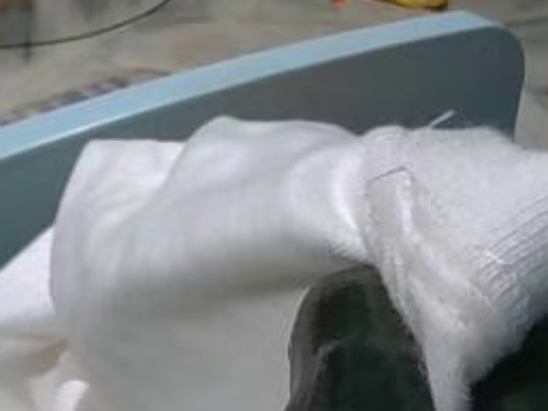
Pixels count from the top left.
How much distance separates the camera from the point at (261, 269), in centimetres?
10.9
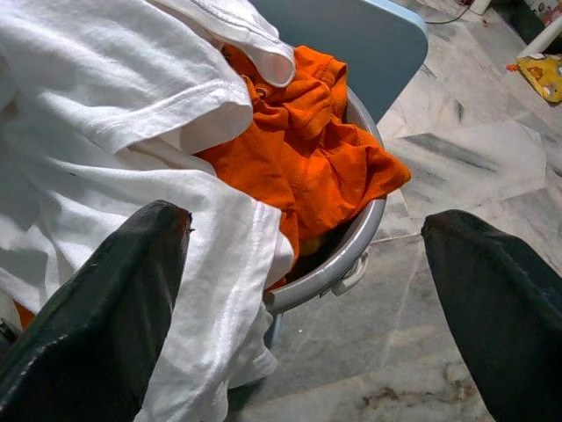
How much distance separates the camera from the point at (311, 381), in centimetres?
75.3
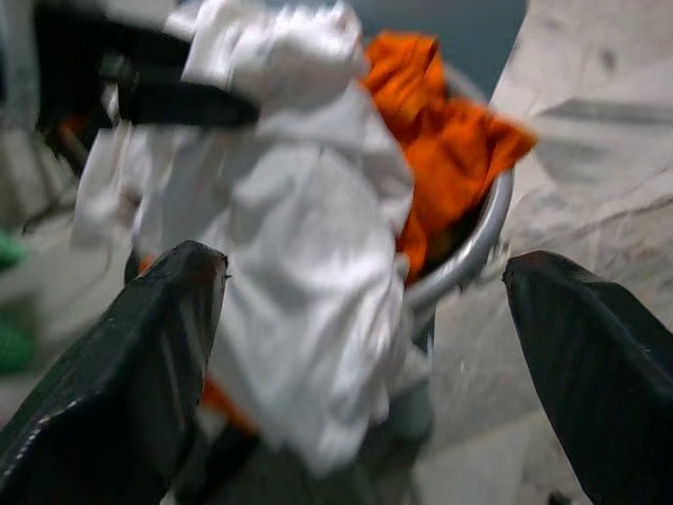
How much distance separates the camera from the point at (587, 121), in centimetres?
107.6
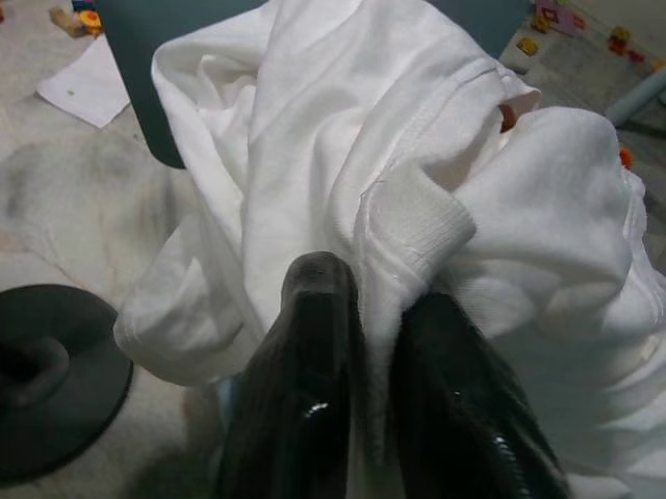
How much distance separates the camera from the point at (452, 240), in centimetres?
7.0
